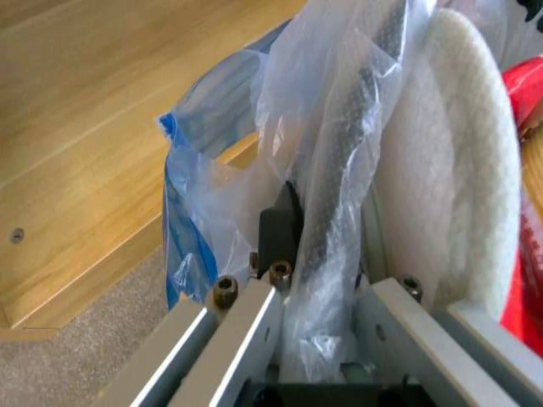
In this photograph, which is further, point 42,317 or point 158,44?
point 158,44

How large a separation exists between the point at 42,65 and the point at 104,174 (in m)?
0.15

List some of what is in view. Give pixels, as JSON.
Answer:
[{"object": "white slipper", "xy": [464, 169]}]

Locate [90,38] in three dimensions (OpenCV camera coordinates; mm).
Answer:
(-255, -179, 387)

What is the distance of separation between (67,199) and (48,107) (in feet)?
0.34

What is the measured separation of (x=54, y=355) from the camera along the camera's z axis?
13.91 inches

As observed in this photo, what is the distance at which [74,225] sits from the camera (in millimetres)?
316

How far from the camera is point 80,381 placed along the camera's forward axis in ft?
1.15

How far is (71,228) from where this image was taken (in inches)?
12.39

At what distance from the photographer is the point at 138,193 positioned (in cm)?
33.6

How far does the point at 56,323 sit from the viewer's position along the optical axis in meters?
0.34

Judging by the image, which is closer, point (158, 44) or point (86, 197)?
point (86, 197)

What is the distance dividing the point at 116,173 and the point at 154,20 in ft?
0.63

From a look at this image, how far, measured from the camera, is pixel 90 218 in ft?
1.05

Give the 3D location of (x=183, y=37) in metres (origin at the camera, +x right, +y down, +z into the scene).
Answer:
(-0.129, -0.189, 0.408)

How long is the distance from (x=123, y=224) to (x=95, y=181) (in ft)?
0.18

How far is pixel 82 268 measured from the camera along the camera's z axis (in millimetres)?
305
